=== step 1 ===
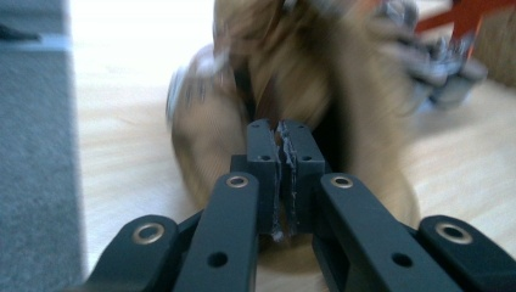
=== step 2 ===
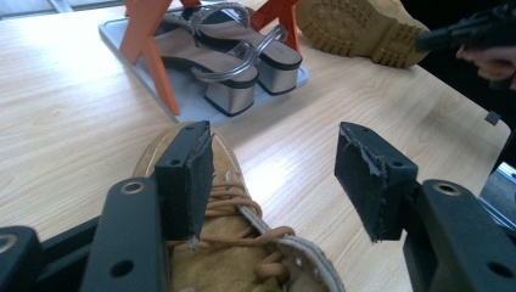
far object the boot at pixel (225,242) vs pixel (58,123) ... Pixel (58,123)
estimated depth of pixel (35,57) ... 13 in
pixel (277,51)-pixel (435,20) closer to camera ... Pixel (277,51)
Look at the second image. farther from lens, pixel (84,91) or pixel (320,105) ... Pixel (320,105)
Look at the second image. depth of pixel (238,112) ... 13 in
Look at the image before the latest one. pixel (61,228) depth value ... 28 in
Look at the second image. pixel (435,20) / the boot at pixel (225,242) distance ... 28 in
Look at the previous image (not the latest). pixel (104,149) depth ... 8 in
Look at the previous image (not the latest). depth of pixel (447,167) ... 12 in
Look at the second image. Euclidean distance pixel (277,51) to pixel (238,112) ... 4 in
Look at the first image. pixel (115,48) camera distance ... 10 in
